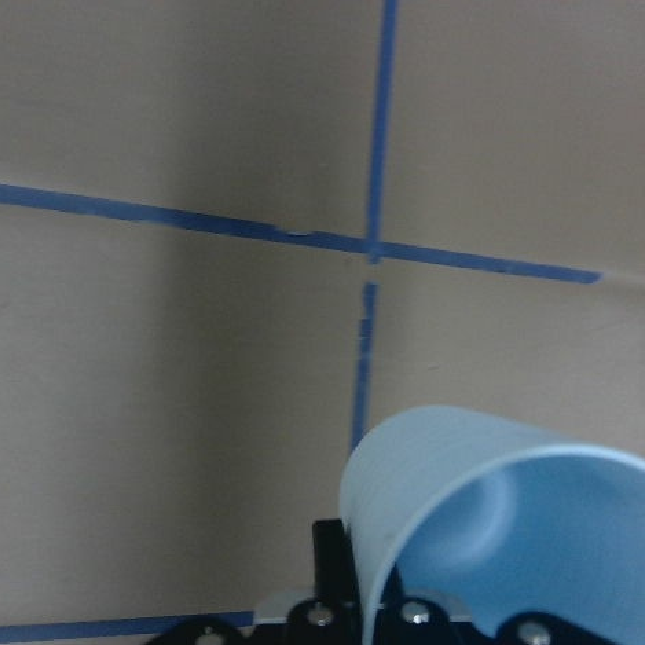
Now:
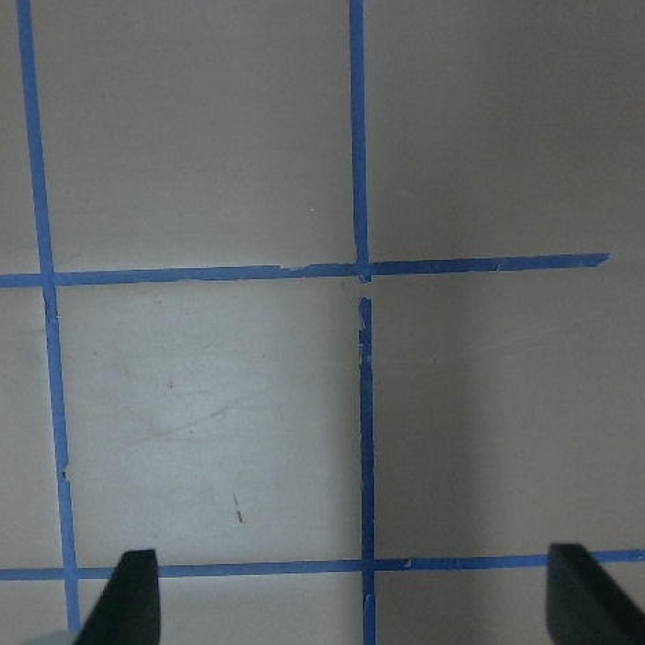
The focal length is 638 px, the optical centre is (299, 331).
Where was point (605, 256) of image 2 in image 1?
[598, 275]
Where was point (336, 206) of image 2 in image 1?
[352, 167]
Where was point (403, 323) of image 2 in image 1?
[406, 319]
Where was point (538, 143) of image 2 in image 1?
[555, 145]
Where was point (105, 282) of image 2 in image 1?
[35, 205]
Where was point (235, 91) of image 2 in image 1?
out of view
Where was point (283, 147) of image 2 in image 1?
[303, 81]
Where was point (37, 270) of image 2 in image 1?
out of view
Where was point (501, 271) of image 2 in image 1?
[508, 275]
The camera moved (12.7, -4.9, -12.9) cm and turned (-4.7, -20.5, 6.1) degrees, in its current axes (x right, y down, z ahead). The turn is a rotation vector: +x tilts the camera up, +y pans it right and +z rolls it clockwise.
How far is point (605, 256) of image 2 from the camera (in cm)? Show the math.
Match in image 1: (598, 275)
Lens distortion: small
With the camera's turn undone = (598, 275) rotated by (4.7, 20.5, -6.1) degrees = (944, 140)
Disparity in x = 944 - 605 = 339 px
Pixels from centre = 944 - 299 = 645 px
Depth = (focal length * move right - pixels from centre * move ahead) / disparity = (638 * 12.7 - 645 * (-12.9)) / 339 = (8102.6 - (-8320.5)) / 339 = 16423.1 / 339 = 48.4 cm
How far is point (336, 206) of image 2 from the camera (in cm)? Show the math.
Match in image 1: (352, 167)
Lens distortion: small
With the camera's turn undone = (352, 167) rotated by (4.7, 20.5, -6.1) degrees = (580, 72)
Disparity in x = 580 - 336 = 244 px
Pixels from centre = 580 - 299 = 281 px
Depth = (focal length * move right - pixels from centre * move ahead) / disparity = (638 * 12.7 - 281 * (-12.9)) / 244 = (8102.6 - (-3624.9)) / 244 = 11727.5 / 244 = 48.1 cm
